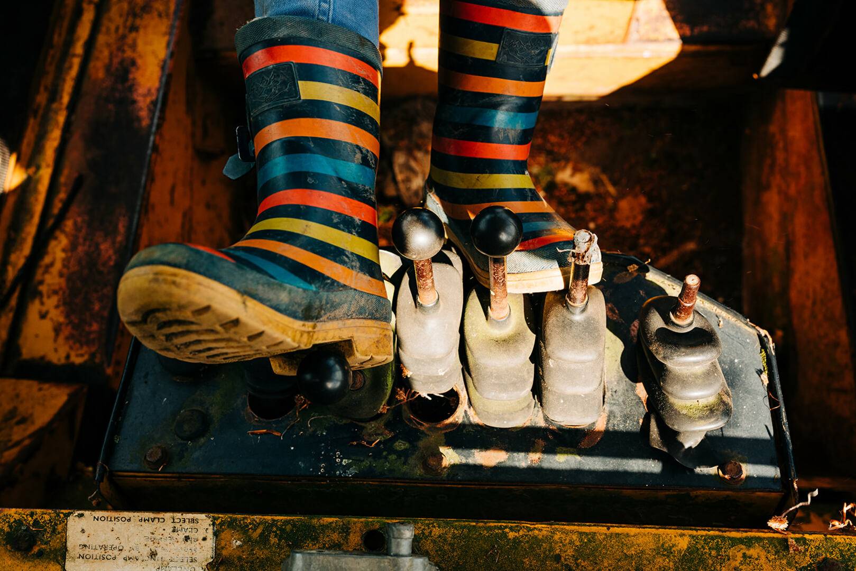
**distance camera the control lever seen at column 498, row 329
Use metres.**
Depth: 0.638 metres.

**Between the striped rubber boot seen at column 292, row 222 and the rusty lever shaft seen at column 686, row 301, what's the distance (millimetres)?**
302 millimetres

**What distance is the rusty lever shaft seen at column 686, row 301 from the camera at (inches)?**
23.1 inches from the camera.

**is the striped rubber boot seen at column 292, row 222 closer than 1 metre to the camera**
Yes.

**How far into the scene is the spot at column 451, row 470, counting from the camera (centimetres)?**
66.8 centimetres or so.

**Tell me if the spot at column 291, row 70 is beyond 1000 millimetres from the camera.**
No.

